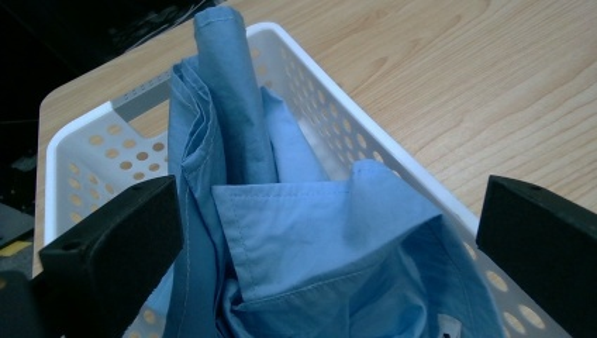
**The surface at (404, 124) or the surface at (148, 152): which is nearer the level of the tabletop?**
surface at (404, 124)

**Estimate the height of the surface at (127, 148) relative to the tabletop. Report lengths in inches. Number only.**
1.7

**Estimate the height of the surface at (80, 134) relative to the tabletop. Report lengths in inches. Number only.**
2.8

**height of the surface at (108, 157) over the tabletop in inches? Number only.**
1.8

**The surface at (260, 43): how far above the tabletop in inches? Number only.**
2.6

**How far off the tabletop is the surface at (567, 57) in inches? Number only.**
0.0

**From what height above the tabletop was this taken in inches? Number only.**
7.5

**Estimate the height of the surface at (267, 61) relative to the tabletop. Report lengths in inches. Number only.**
2.0

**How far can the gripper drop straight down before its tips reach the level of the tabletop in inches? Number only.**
3.6

